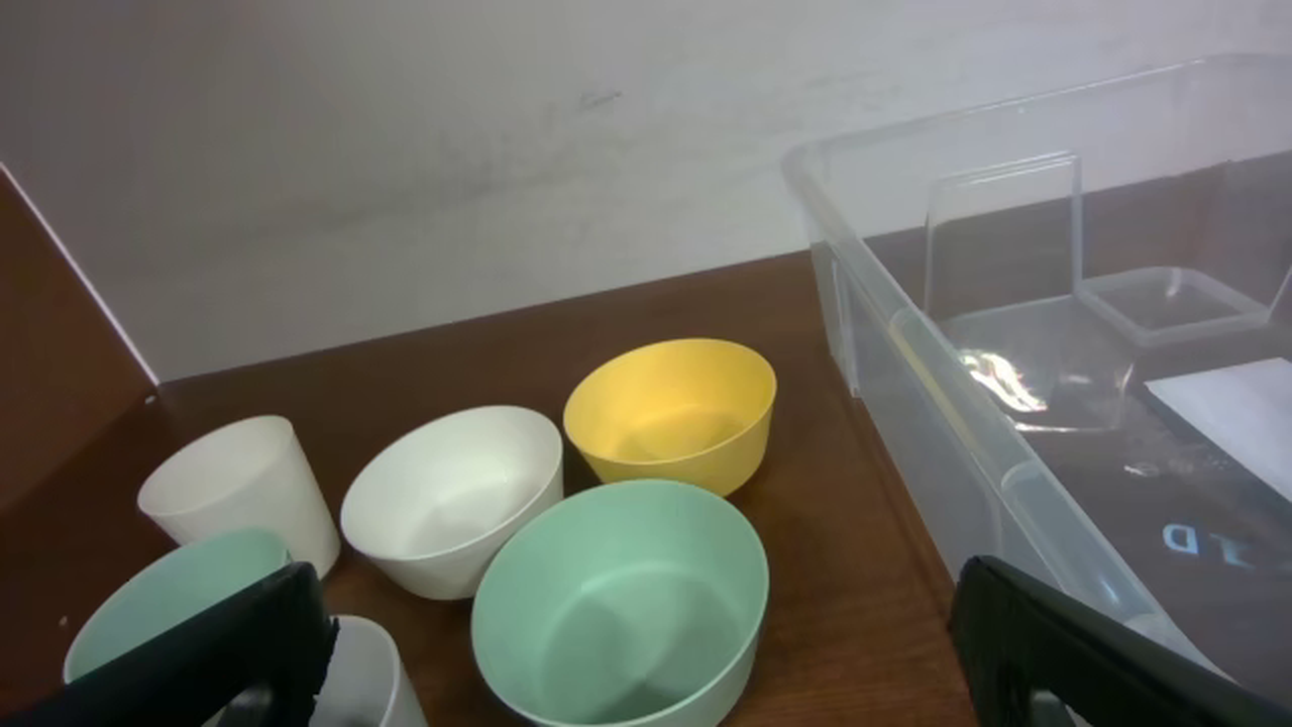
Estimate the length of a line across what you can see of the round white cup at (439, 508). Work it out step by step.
True span ≈ 11.6 cm
Edges: (384, 569), (529, 411)
Apparent span = √((529 - 384)² + (569 - 411)²) = 214 px
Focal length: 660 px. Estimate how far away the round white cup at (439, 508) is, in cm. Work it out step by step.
Distance from the camera = focal length × true span / apparent span = 660 × 11.6 / 214 = 35.8 cm
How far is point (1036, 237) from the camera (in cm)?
43.5
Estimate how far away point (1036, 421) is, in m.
0.350
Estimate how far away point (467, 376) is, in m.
0.545
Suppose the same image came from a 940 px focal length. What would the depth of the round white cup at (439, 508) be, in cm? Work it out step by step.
Distance from the camera = focal length × true span / apparent span = 940 × 11.6 / 214 = 51.0 cm
